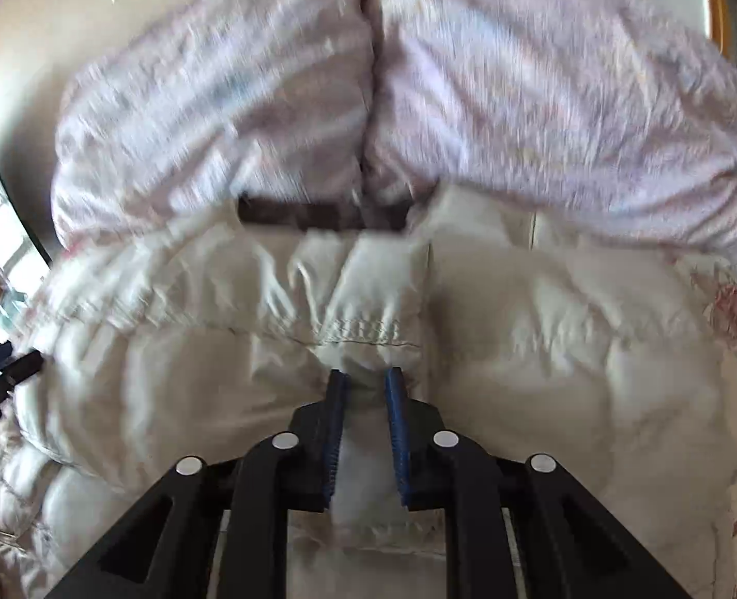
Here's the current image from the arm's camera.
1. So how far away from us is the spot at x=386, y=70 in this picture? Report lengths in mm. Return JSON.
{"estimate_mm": 264}
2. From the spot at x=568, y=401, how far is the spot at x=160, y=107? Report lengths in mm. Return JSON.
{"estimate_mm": 467}
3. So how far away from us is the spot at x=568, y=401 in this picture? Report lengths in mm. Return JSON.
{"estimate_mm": 106}
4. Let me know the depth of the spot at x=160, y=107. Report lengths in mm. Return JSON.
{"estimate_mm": 276}
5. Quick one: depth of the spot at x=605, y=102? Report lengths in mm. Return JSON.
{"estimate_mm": 187}
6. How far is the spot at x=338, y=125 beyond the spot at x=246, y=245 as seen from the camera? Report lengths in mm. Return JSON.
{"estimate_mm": 112}
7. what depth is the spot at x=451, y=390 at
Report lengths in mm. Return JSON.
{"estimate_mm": 123}
